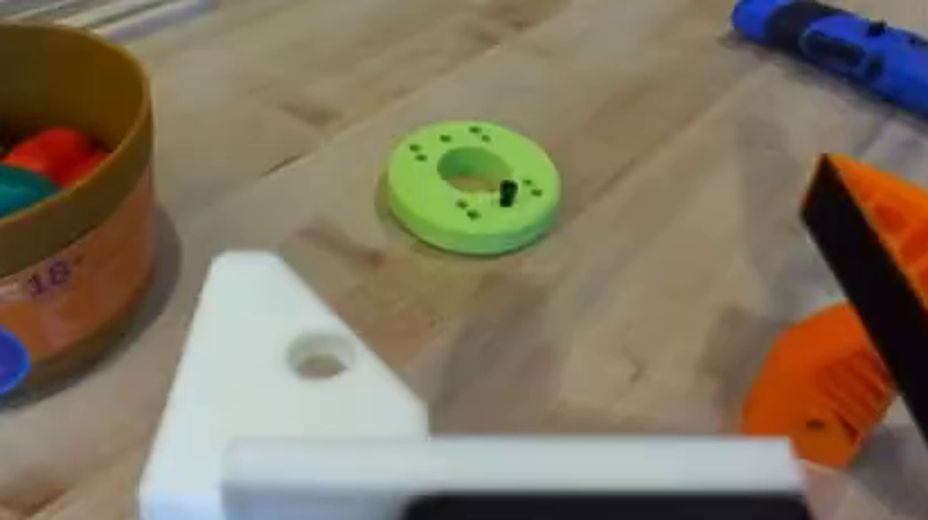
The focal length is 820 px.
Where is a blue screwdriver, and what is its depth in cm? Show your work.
Position in the image: (915, 70)
Edges: (889, 104), (913, 33)
Size in the image = sqrt((913 - 889)**2 + (104 - 33)**2) = 75 px
Actual size ~ 4.6 cm
Distance = focal length * actual size / size in the image = 820 * 4.6 / 75 = 50.3 cm
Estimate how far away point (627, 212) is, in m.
0.432
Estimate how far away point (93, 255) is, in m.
0.296
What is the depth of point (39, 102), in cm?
37.1
